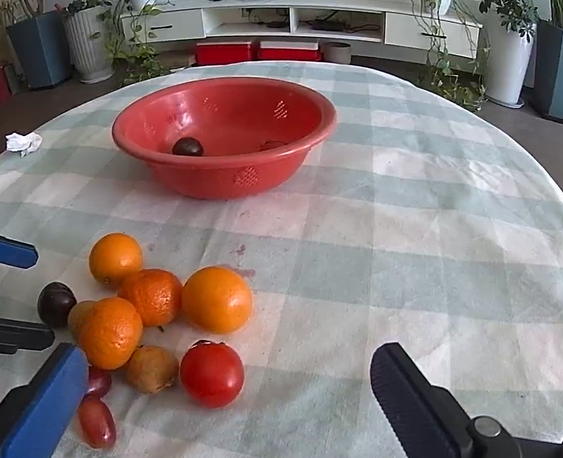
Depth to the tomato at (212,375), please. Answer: I'd estimate 7 in.
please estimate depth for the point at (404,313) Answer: Depth: 9 in.
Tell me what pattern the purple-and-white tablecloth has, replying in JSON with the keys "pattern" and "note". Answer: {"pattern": "checked", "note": "The tablecloth is pale green and white, not purple and white."}
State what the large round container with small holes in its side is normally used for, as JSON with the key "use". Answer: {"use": "washing and draining fruit or vegetables"}
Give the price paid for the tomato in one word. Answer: Unknown
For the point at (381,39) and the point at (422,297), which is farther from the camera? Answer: The point at (381,39) is further away.
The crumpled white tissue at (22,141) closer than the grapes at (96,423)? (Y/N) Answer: N.
